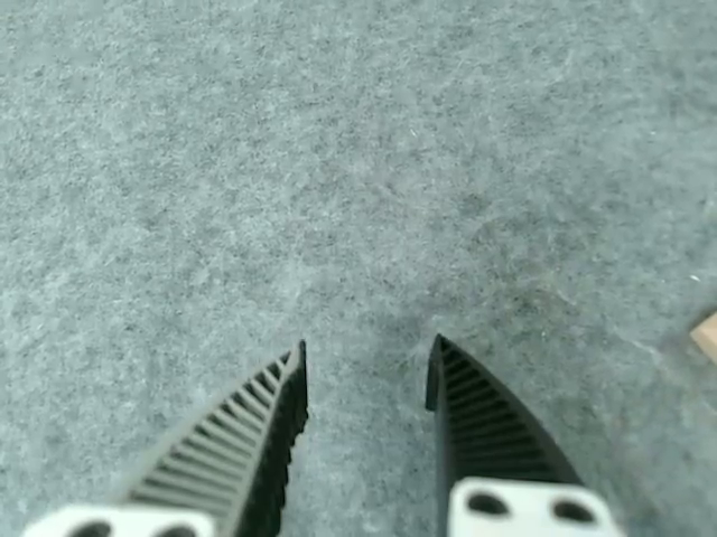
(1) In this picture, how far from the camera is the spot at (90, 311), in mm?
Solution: 178 millimetres
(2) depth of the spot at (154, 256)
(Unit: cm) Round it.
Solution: 18 centimetres
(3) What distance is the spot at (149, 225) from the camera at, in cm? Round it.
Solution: 19 centimetres
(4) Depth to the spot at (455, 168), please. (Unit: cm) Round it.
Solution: 18 centimetres
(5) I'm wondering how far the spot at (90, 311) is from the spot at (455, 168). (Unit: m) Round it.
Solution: 0.14 metres
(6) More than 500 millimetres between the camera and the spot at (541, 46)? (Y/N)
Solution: N
